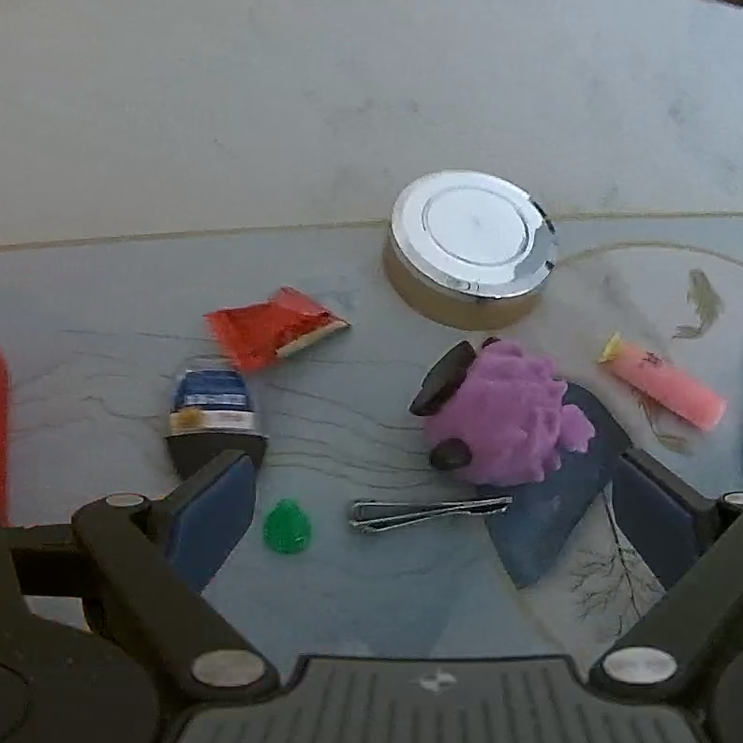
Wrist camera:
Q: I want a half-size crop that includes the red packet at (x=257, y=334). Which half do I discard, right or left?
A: right
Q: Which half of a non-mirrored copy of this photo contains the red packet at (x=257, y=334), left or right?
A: left
